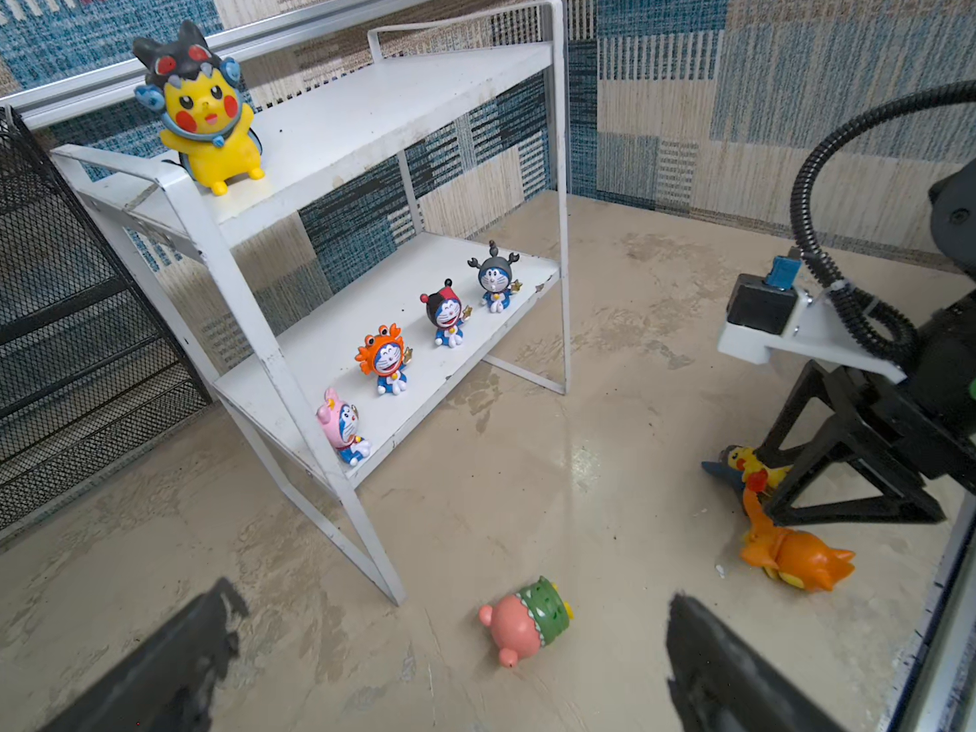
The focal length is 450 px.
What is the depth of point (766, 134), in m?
0.670
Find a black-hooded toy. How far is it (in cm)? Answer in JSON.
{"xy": [498, 284], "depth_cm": 38.2}
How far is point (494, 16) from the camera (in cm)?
76.0
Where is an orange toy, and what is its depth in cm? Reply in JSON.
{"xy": [796, 558], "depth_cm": 32.8}
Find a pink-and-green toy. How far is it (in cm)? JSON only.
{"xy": [530, 616], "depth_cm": 33.6}
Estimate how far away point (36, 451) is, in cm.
55.6
